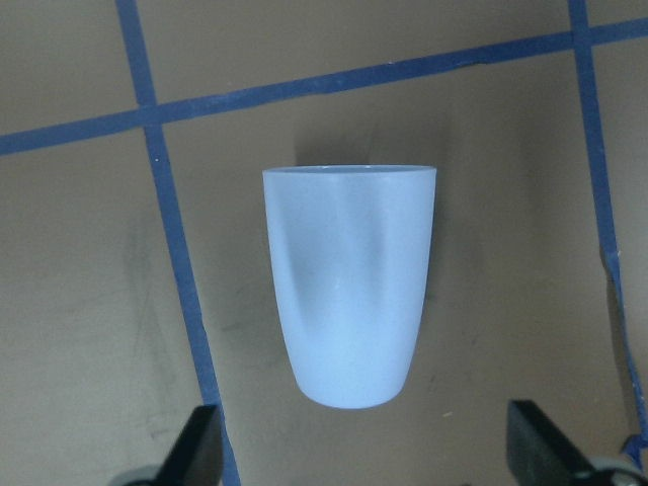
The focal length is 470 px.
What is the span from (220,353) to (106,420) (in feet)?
0.238

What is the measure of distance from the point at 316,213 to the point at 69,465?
206 millimetres

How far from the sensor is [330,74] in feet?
0.808

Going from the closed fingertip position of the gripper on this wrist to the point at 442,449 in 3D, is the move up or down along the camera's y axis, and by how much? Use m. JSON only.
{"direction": "down", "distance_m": 0.061}

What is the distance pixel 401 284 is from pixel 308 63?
0.417 feet

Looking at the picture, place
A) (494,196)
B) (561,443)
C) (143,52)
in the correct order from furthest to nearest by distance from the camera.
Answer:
(494,196) > (143,52) > (561,443)

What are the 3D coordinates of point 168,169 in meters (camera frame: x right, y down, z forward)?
(-0.082, -0.039, 0.246)

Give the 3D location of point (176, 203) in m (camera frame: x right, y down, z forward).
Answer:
(-0.078, -0.022, 0.248)

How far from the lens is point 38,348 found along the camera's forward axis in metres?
0.252

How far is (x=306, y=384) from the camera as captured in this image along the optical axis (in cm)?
21.2

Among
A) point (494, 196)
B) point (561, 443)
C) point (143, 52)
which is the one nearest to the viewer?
point (561, 443)

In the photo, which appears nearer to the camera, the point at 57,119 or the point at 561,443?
the point at 561,443

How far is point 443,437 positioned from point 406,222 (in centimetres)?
14.8

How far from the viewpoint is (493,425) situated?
274 mm

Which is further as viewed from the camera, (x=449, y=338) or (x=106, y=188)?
(x=449, y=338)

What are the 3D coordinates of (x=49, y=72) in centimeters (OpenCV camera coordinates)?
(-14.0, -8.7, 23.7)

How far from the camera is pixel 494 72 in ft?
0.826

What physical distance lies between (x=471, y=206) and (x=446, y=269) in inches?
1.49

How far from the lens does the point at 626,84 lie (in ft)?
0.843

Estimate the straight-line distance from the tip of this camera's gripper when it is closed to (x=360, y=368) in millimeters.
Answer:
40

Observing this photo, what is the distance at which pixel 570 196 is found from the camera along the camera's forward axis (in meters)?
0.262

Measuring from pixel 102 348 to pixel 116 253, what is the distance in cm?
5.3

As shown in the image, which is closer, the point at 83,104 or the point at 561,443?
the point at 561,443

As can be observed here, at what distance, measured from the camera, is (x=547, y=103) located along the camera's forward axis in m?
0.255

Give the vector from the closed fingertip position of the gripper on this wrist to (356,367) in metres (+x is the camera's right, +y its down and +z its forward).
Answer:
(0.001, -0.006, 0.040)

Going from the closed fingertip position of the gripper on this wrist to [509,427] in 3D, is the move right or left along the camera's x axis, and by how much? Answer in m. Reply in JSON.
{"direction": "right", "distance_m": 0.044}

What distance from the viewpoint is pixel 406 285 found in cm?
20.1
